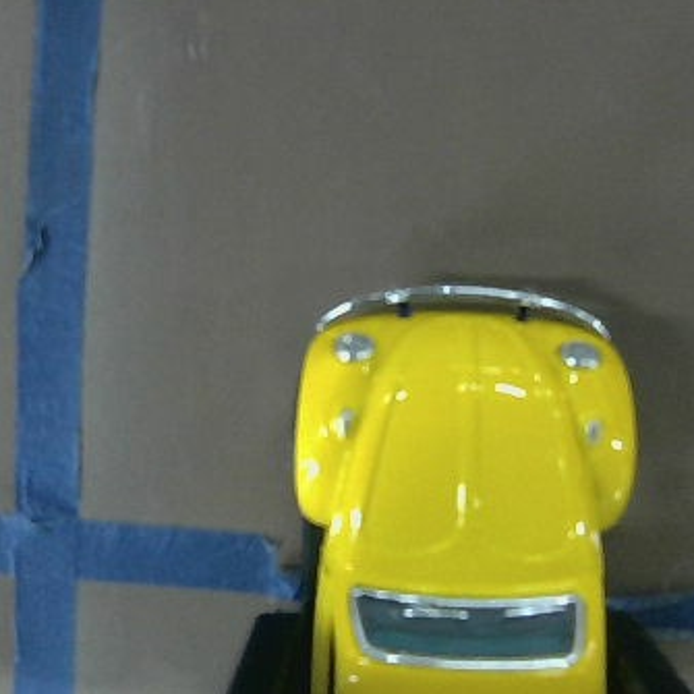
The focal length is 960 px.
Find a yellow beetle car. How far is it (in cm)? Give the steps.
Location: (467, 434)
Edges: (319, 549), (601, 555)
Size in pixels = √((601 - 319)² + (555 - 549)²) = 282 px
Physical size ≈ 3.7 cm
Depth = focal length × physical size / size in pixels = 960 × 3.7 / 282 = 12.6 cm
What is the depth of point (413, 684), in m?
0.120
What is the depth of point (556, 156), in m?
0.150
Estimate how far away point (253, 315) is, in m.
0.153
